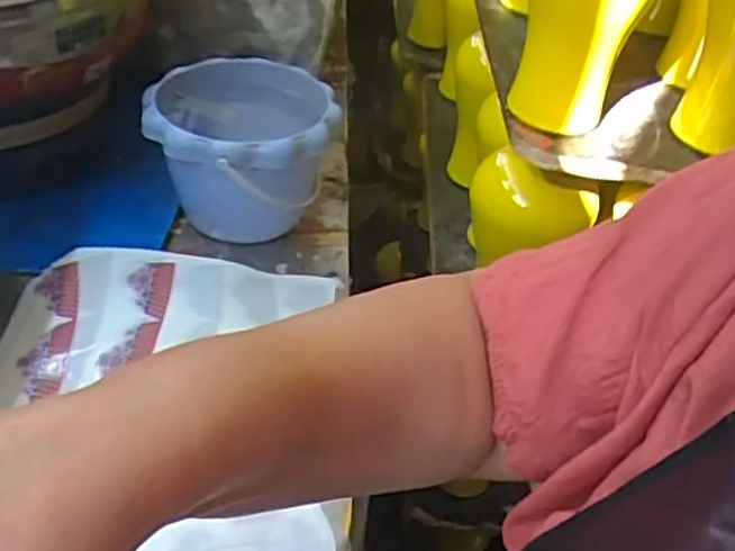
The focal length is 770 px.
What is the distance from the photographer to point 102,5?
0.650m

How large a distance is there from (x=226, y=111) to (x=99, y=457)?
581 mm

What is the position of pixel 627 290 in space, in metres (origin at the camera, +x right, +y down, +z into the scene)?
(0.095, 0.006, 0.279)

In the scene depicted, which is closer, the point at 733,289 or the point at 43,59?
the point at 733,289

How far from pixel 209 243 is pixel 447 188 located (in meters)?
0.336

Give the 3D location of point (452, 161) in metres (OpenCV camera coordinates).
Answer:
(0.103, -0.139, 0.930)

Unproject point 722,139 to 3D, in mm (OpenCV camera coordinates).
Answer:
(255, -97, 551)

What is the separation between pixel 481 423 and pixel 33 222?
1.804 feet

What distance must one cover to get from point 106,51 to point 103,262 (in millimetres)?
169

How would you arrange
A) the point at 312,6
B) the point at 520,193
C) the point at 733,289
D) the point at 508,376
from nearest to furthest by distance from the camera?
the point at 733,289 → the point at 508,376 → the point at 520,193 → the point at 312,6

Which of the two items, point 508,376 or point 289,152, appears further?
point 289,152

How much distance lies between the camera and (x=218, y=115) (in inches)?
27.95

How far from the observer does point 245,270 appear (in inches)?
25.18

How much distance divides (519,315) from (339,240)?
40.4 cm

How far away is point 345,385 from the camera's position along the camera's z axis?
0.869 ft

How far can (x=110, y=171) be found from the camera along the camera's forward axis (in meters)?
0.769

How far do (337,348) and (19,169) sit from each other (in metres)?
0.527

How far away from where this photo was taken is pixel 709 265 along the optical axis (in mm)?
246

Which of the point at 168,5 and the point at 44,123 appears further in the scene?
the point at 168,5

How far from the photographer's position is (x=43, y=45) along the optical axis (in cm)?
55.8

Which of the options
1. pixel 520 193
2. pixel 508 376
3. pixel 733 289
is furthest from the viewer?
pixel 520 193

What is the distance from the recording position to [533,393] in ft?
1.005

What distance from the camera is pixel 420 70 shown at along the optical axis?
139.6 centimetres
